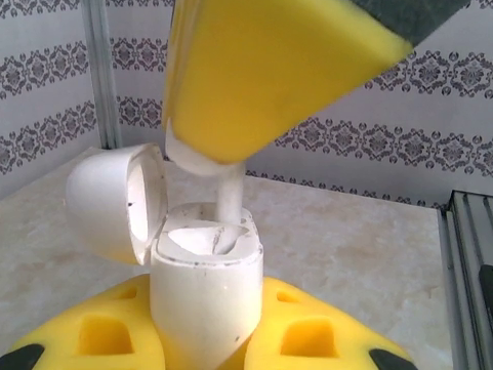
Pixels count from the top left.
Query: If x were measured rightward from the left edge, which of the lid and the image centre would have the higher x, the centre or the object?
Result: the centre
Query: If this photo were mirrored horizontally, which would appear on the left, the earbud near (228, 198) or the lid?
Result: the earbud
